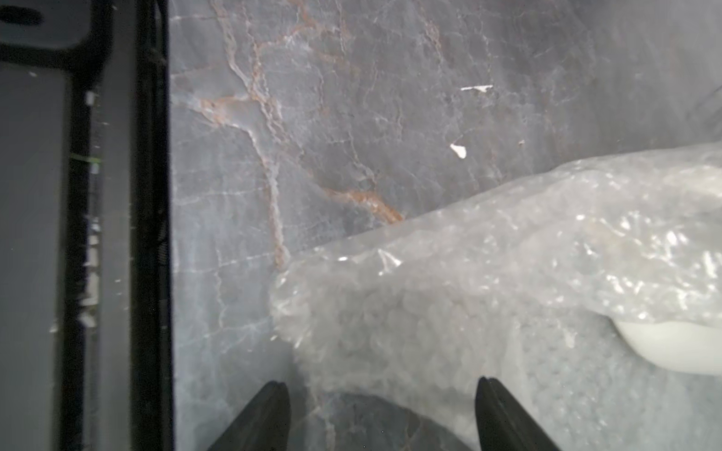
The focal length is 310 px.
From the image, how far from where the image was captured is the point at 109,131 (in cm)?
11.7

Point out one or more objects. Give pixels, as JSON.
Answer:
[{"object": "bubble wrap", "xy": [474, 279]}]

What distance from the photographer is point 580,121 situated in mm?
207

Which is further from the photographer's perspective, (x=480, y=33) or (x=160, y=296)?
(x=480, y=33)

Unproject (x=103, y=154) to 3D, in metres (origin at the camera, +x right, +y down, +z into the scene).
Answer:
(-0.091, -0.024, 0.116)

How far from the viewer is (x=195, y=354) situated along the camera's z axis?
0.113 meters

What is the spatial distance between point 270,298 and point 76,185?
0.074m

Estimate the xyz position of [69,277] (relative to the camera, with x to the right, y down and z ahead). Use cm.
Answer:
(-9.3, 1.5, 10.6)

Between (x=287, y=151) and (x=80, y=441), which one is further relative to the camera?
(x=287, y=151)

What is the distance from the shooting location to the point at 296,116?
141 millimetres

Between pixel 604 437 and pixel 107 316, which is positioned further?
pixel 604 437

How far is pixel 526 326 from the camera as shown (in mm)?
159

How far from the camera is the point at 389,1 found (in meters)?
0.172

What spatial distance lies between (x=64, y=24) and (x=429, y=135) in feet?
0.485

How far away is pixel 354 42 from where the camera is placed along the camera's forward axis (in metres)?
0.159

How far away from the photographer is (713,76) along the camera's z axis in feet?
0.985

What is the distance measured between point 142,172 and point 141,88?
0.032 m

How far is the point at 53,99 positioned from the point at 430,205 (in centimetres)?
15.0
